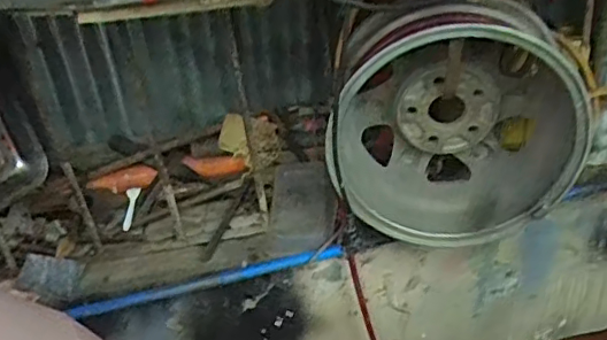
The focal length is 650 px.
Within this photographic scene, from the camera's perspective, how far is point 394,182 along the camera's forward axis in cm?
116.8

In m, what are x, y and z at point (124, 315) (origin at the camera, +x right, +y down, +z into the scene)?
(-0.326, 0.265, 1.187)

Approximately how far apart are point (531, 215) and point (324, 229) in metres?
0.353

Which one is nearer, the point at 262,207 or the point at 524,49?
the point at 524,49

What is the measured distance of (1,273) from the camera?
46.63 inches

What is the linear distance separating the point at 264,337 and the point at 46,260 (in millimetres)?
439

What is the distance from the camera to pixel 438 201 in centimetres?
117.0

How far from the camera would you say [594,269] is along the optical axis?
54.21 inches

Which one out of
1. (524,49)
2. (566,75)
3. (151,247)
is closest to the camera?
(524,49)

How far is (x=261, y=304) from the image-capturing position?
49.08 inches

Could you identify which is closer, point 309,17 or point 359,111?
point 309,17

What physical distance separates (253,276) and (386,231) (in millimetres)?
262

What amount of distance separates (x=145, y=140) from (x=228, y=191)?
196 mm

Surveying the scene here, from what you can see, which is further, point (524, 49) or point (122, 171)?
point (122, 171)

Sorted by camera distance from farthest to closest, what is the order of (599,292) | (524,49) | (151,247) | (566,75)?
(599,292) > (151,247) > (566,75) > (524,49)

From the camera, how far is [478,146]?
1162 millimetres

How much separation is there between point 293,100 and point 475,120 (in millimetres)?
408

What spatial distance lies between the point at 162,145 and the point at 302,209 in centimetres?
32.4

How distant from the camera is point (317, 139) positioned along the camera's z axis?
1.367 m

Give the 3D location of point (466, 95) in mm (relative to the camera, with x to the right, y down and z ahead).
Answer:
(267, -122, 1065)

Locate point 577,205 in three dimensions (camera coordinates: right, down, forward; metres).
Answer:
(0.529, 0.068, 1.248)

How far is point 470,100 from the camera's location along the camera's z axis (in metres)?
1.074

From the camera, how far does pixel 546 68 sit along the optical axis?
1.029 metres
